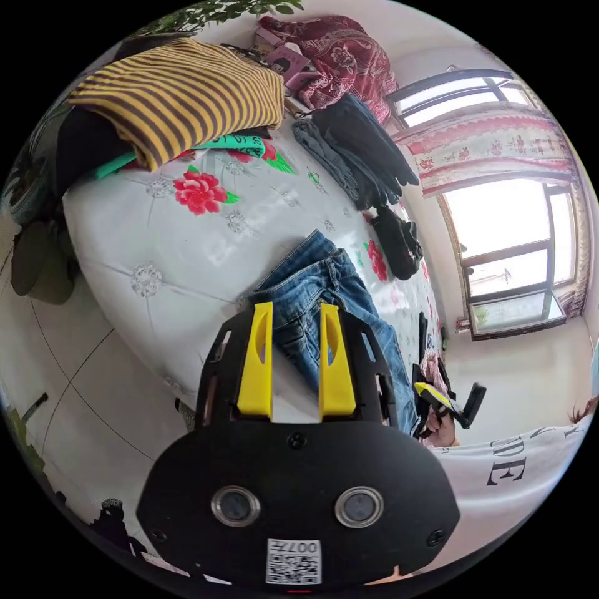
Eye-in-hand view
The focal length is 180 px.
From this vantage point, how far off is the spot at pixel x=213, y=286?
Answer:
The spot at pixel x=213, y=286 has a depth from the camera of 0.208 meters.
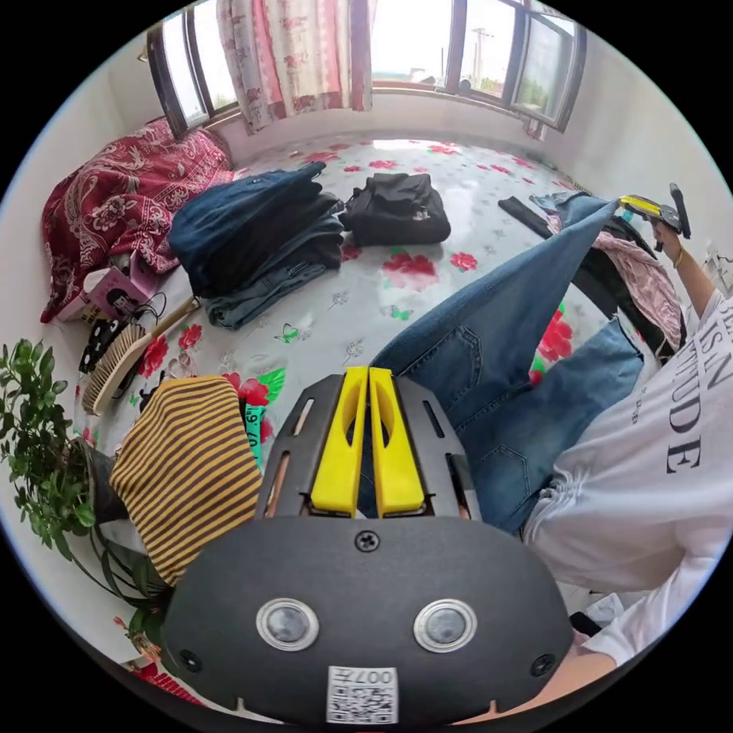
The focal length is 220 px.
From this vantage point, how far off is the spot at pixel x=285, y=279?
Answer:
The spot at pixel x=285, y=279 has a depth from the camera of 0.545 meters.
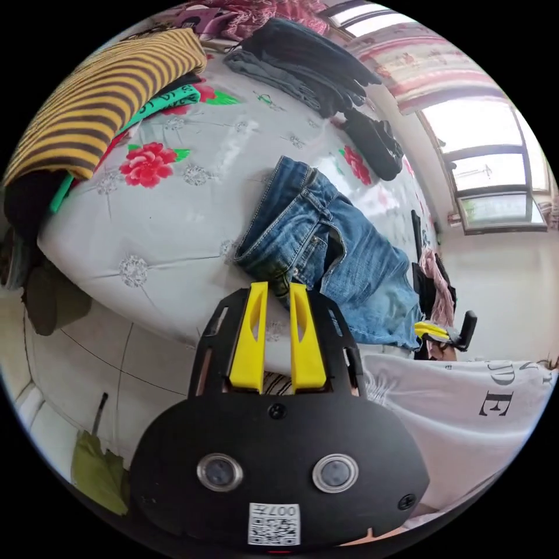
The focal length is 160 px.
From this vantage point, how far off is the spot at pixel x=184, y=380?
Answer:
The spot at pixel x=184, y=380 has a depth from the camera of 0.907 meters.
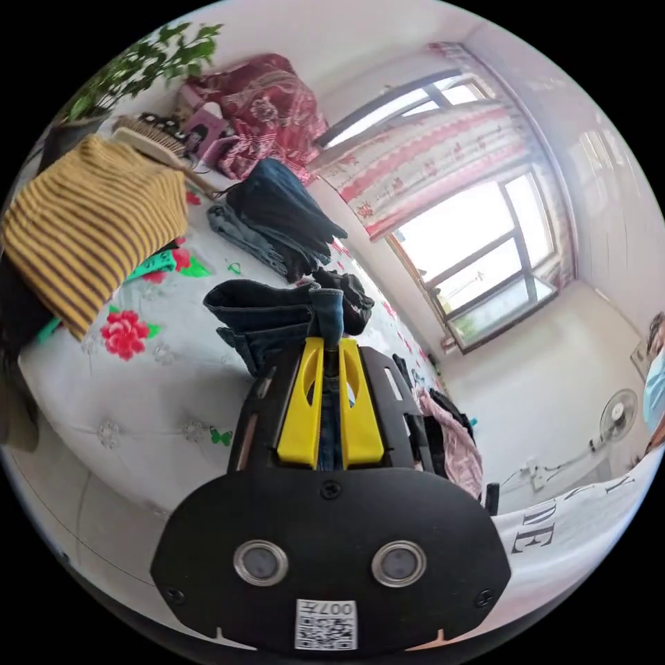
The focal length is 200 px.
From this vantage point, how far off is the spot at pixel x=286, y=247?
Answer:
The spot at pixel x=286, y=247 has a depth from the camera of 0.640 meters.
